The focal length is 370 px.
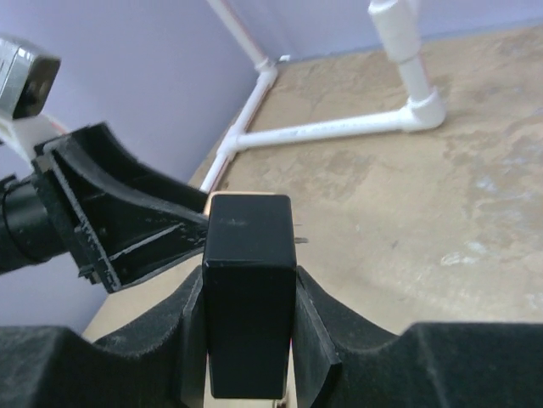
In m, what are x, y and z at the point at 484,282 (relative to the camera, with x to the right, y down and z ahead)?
(0.188, 0.070, 0.332)

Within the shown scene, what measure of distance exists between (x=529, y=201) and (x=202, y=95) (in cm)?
60.5

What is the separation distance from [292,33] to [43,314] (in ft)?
2.369

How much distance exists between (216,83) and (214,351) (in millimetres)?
724

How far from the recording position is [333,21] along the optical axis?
673 mm

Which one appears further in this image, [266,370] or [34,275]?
[34,275]

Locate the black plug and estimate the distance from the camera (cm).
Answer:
[247,280], 11.4 cm

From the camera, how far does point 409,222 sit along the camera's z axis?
1.342 feet

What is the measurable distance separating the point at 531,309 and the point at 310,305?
0.287m

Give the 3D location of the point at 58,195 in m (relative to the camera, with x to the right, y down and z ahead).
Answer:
(-0.125, -0.005, 0.209)

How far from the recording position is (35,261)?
0.790 ft

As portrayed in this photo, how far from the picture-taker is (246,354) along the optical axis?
13.0cm

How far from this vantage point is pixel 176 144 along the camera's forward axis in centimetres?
74.3

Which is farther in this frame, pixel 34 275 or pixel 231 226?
pixel 34 275

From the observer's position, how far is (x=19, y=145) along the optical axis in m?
0.208

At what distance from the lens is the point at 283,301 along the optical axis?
11.8 centimetres

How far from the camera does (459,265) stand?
0.352m

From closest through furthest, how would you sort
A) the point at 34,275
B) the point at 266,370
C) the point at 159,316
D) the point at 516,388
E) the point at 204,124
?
the point at 516,388 → the point at 159,316 → the point at 266,370 → the point at 34,275 → the point at 204,124
